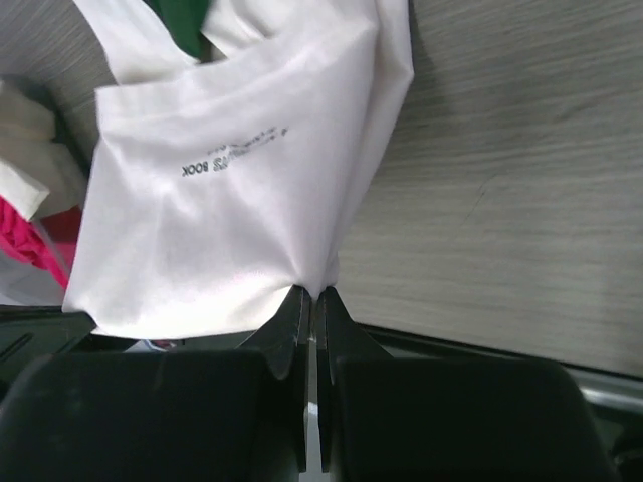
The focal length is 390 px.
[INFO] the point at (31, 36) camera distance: 396 mm
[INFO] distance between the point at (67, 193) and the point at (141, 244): 270 mm
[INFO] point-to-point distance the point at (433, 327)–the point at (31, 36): 475 mm
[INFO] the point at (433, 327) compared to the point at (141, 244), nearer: the point at (141, 244)
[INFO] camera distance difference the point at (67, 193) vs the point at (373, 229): 168 mm
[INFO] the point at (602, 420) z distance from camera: 232 mm
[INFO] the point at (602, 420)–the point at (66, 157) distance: 548 mm
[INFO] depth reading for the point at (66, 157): 447 mm
